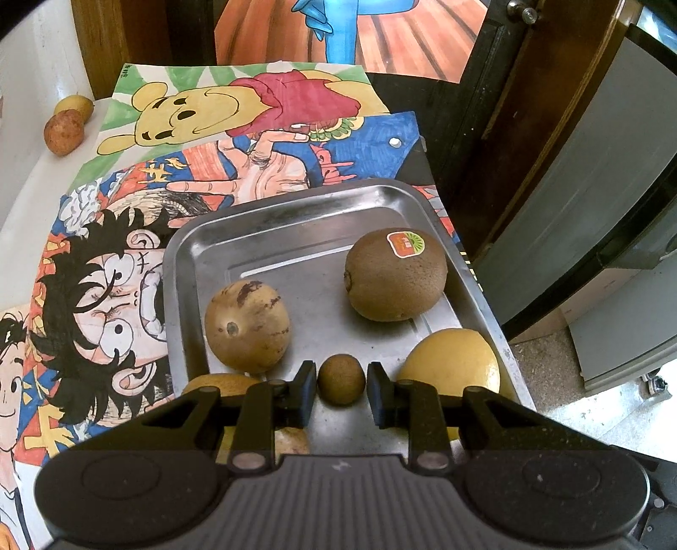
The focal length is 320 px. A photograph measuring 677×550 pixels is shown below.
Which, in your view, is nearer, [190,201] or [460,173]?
[190,201]

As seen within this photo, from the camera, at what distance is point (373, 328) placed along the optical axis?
198 mm

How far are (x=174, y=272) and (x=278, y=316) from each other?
0.090m

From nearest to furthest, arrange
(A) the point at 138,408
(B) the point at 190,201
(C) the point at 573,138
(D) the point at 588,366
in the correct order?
1. (A) the point at 138,408
2. (B) the point at 190,201
3. (C) the point at 573,138
4. (D) the point at 588,366

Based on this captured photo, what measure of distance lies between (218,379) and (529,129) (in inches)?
32.65

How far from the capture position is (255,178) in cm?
24.0

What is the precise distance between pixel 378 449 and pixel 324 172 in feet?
0.689

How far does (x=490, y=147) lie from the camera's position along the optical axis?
2.532 feet

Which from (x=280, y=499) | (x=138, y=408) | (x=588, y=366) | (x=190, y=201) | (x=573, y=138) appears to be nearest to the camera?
(x=280, y=499)

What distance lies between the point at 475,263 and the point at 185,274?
3.070 ft

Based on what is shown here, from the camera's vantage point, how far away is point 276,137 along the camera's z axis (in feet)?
0.810

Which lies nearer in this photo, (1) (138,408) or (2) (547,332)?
(1) (138,408)

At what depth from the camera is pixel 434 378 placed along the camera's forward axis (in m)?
0.140

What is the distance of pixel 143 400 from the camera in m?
0.158

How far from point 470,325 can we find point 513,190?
70.0 centimetres

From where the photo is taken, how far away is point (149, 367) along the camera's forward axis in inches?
6.63

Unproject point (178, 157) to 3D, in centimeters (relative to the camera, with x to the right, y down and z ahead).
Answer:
(-14.6, -12.3, 23.7)

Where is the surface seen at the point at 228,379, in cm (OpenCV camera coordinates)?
(-5.1, 3.9, 13.3)

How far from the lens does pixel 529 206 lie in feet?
2.184

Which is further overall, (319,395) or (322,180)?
(322,180)

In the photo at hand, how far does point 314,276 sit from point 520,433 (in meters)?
0.168

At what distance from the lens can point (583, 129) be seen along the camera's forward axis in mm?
437

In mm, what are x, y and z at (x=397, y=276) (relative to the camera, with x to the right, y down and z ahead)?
(30, -10, 167)
